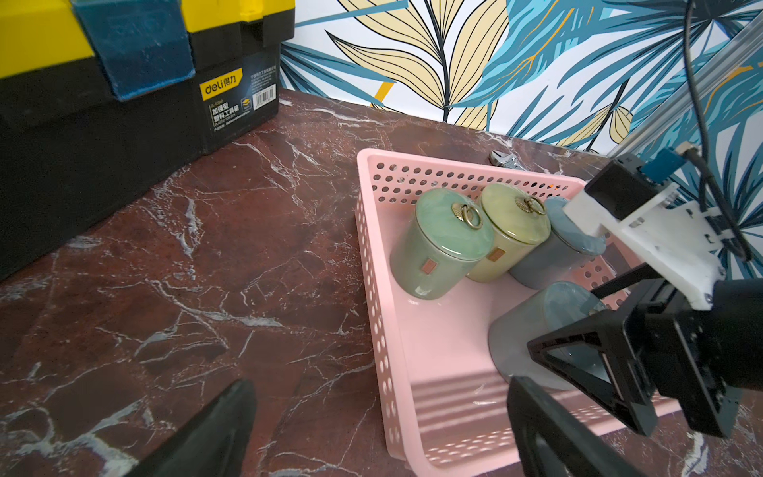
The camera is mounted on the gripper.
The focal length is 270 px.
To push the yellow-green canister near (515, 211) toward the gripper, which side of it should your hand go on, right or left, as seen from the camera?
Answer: Right
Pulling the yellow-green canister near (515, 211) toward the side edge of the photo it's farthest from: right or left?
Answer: Left
